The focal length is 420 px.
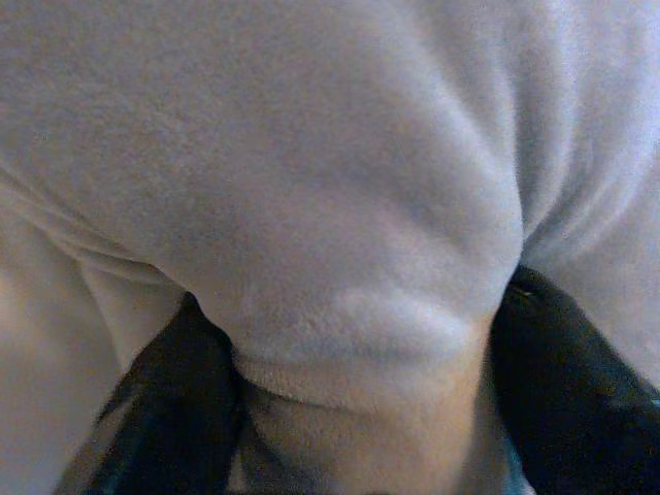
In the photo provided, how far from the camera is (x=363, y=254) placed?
2.40 inches

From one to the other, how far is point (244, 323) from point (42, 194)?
0.036 meters

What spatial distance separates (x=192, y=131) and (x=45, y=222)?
0.112 ft

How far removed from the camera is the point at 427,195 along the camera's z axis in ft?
0.197

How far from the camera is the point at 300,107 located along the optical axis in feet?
0.183

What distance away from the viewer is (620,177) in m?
0.080

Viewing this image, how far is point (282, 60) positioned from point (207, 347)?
44mm

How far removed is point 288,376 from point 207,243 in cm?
2.4

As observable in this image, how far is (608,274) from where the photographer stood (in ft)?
0.301

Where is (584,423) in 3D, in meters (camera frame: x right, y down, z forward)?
(0.038, 0.027, 0.064)

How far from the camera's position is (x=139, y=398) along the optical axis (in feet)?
0.197

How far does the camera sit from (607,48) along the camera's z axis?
70 mm

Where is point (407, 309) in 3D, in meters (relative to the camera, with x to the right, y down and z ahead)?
(0.011, 0.009, 0.062)

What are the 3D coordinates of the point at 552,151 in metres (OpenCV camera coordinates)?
(0.037, -0.017, 0.070)

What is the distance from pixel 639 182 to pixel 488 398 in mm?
53

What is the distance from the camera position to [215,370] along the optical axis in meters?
0.066

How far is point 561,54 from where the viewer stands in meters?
0.065

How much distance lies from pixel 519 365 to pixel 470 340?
13mm
